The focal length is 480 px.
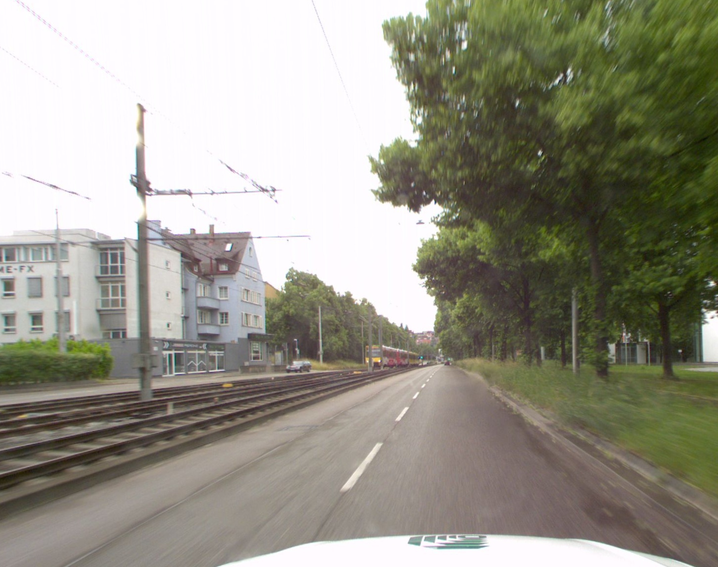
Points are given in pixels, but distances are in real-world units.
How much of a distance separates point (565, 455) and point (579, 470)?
94cm

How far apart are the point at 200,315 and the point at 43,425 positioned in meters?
47.1

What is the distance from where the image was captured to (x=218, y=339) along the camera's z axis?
60652 mm

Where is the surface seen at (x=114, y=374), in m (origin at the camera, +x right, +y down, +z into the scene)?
(-19.89, 7.82, 43.78)

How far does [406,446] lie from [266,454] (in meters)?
2.26

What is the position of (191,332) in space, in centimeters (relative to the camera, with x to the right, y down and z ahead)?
(-1807, 577, 5775)

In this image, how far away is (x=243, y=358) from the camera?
201 ft

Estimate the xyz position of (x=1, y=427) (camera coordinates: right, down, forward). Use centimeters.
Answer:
(-781, 327, 1196)

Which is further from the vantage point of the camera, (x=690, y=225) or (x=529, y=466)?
(x=690, y=225)

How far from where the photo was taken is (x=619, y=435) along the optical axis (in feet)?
19.7

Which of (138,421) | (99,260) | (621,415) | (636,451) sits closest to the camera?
(636,451)

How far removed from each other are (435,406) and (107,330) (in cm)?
4334

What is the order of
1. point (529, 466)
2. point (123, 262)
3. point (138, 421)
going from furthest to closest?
point (123, 262)
point (138, 421)
point (529, 466)

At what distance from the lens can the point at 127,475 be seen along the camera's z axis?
6.76 metres

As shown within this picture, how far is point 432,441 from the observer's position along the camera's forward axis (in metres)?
8.15

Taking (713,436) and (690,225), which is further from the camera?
(690,225)

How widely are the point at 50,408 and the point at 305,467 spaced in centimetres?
1255

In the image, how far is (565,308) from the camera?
28.9 meters

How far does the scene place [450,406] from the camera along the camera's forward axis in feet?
45.6

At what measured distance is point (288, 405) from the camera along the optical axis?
50.5 ft

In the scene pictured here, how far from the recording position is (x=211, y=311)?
2411 inches

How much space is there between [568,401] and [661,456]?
3.14m
